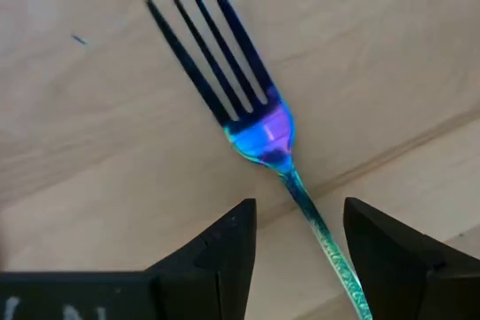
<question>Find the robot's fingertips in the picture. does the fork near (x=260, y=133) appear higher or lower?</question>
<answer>higher</answer>
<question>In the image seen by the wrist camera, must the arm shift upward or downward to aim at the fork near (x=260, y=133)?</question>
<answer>up</answer>
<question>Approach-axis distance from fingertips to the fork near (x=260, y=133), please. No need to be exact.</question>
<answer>~10 millimeters</answer>
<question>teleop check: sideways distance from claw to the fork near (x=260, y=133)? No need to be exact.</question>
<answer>left: 14 millimeters</answer>
